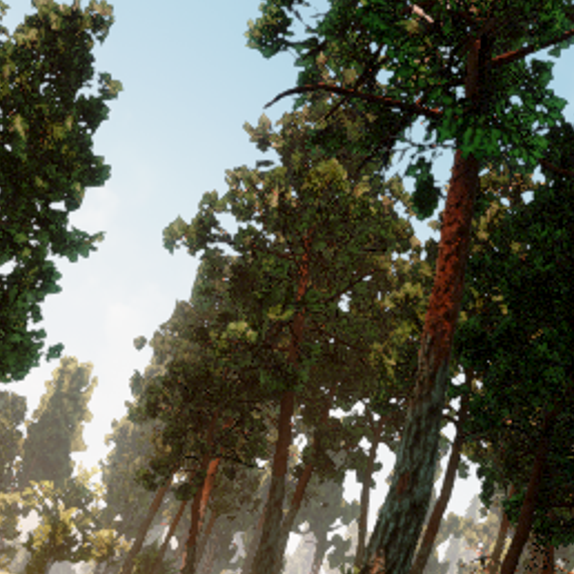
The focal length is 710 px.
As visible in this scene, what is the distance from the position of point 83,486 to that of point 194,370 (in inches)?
1555

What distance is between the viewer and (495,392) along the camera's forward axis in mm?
22824

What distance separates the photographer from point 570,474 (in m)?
18.2

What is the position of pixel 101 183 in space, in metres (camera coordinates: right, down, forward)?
(-7.74, -4.18, 32.70)

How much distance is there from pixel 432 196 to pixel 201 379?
748 inches

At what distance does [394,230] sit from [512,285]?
2446cm

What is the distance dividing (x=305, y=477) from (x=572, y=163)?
33.7 metres

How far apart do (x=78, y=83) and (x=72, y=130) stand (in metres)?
5.51

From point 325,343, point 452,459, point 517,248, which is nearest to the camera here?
point 452,459

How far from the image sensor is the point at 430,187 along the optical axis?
2679cm

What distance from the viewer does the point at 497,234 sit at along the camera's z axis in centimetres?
2580

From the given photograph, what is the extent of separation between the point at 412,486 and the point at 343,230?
3272 centimetres

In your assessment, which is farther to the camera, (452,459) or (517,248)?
(517,248)

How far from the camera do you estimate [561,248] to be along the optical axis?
24.8m

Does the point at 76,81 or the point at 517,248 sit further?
the point at 517,248

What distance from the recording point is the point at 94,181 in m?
32.6

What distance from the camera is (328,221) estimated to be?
41.4m

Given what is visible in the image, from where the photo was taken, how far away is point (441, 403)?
56.9 feet

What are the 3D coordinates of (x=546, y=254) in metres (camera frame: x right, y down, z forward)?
(9.13, -1.02, 24.20)

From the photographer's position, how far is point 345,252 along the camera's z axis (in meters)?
44.5

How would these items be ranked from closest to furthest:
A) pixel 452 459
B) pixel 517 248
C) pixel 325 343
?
pixel 452 459 < pixel 517 248 < pixel 325 343

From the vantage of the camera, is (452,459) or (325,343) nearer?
(452,459)

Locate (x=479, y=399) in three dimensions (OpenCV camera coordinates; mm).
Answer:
(6171, 3620, 21667)
